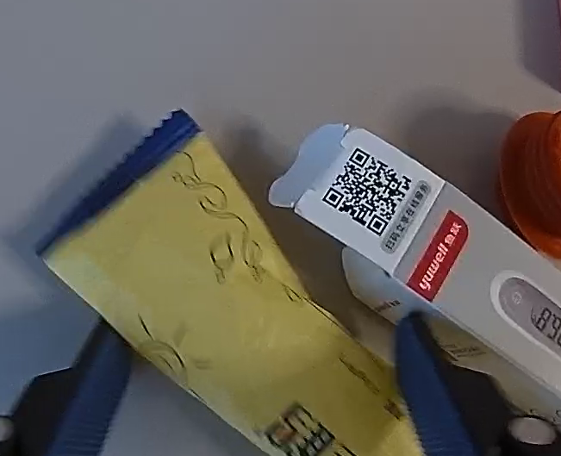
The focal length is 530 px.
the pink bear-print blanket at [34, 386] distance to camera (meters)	not in frame
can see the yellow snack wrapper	yes
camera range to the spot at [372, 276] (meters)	0.11
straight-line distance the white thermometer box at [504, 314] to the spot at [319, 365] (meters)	0.04
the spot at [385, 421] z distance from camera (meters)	0.11
